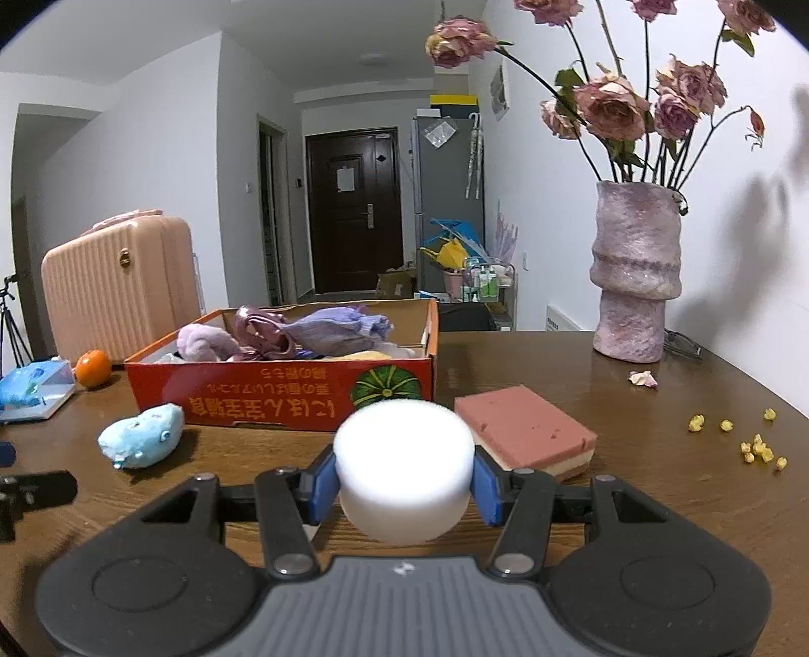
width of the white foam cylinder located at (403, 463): 4.6cm
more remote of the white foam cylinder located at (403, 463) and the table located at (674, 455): the table
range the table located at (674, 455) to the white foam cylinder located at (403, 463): 27.0cm
